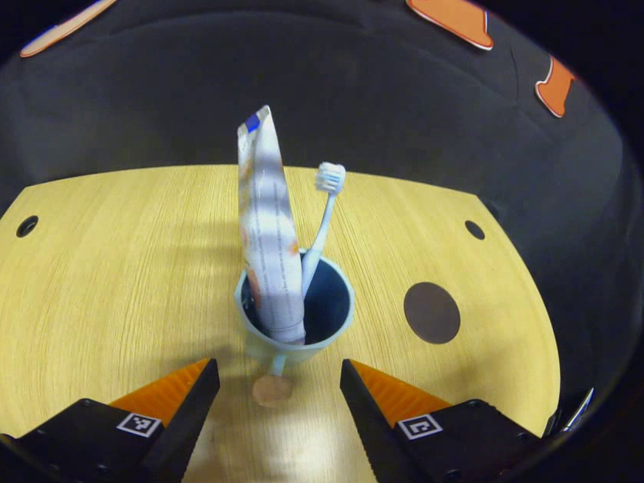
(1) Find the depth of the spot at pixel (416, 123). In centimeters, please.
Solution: 36.1 centimeters or so.
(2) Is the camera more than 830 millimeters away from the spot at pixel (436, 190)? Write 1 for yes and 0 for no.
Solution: 0
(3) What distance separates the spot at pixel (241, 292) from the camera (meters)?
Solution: 0.151 meters or so.
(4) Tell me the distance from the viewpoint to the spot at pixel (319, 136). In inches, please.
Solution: About 14.7 inches.
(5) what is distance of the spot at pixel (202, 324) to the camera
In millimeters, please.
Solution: 214 millimeters or so.
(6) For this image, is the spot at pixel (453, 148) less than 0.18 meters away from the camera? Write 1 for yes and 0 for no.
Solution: 0
